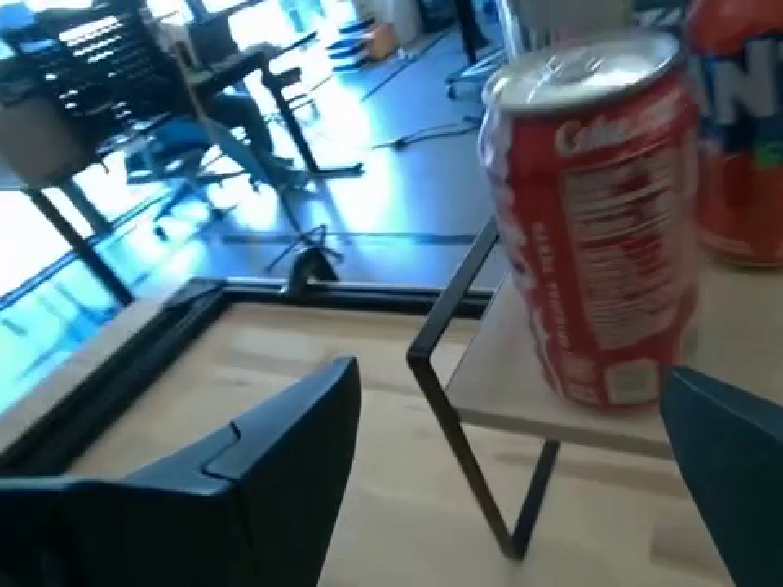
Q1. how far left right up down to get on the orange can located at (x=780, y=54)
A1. Right: 0.10 metres, then up: 0.07 metres.

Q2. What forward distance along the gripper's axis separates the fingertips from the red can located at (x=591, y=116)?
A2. 0.05 metres.

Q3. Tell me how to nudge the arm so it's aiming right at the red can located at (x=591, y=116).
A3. Right: 0.02 metres, then up: 0.05 metres.

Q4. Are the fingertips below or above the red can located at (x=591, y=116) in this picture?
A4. Below.

